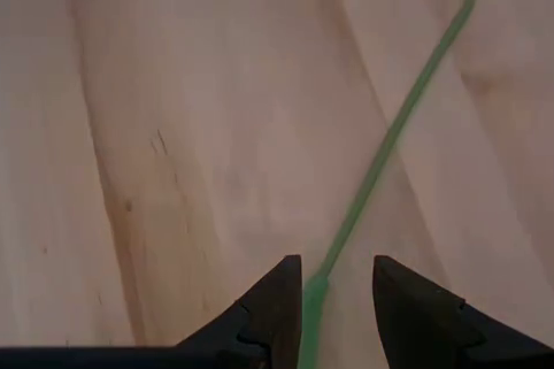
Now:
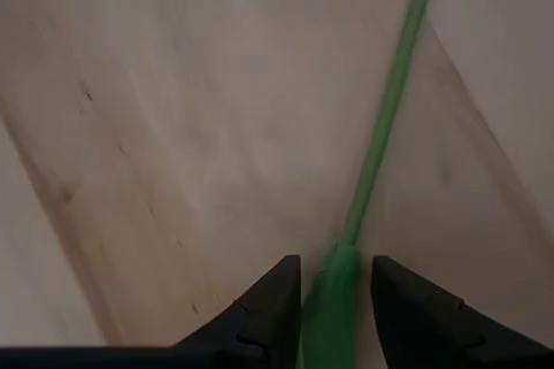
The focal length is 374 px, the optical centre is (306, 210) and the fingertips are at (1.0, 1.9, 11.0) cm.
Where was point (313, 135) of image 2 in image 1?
[311, 198]
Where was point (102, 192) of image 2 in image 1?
[155, 210]
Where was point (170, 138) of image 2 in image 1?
[213, 181]
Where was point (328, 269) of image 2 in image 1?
[306, 294]
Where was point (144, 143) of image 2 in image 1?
[194, 180]
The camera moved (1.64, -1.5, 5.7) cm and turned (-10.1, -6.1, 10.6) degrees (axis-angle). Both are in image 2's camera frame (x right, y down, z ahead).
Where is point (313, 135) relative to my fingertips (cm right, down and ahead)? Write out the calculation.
Match in image 1: (311, 198)
Lens distortion: small
With the camera's turn undone = (311, 198) rotated by (10.1, 6.1, -10.6) degrees = (343, 126)
Shift in x = 343 - 313 = 30 px
Pixels from centre = 343 - 306 = 37 px
Depth = (focal length × move right - pixels from centre × move ahead) / shift = (374 × 1.64 - 37 × 5.7) / 30 = (613.36 - 210.9) / 30 = 402.46 / 30 = 13.4 cm
Right of the camera = (x - centre x) × depth / focal length = (313 - 306) × 13.4 / 374 = 0.3 cm
Down from the camera = (y - centre y) × depth / focal length = (135 - 210) × 13.4 / 374 = -2.7 cm
From the fingertips = (right, down, depth) - fingertips = (0.3, -2.7, 13.4) - (1.0, 1.9, 11.0) = (-0.7, -4.6, 2.4) cm
Between the fingers? no
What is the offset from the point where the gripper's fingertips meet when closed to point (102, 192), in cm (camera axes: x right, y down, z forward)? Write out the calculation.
Match in image 1: (155, 210)
Lens distortion: small
With the camera's turn undone = (155, 210) rotated by (10.1, 6.1, -10.6) degrees = (195, 169)
Shift in x = 195 - 102 = 93 px
Pixels from centre = 195 - 306 = -111 px
Depth = (focal length × move right - pixels from centre × move ahead) / shift = (374 × 1.64 - (-111) × 5.7) / 93 = (613.36 - (-632.7)) / 93 = 1246.06 / 93 = 13.4 cm
Right of the camera = (x - centre x) × depth / focal length = (102 - 306) × 13.4 / 374 = -7.3 cm
Down from the camera = (y - centre y) × depth / focal length = (192 - 210) × 13.4 / 374 = -0.6 cm
From the fingertips = (right, down, depth) - fingertips = (-7.3, -0.6, 13.4) - (1.0, 1.9, 11.0) = (-8.3, -2.5, 2.4) cm
Between the fingers? no
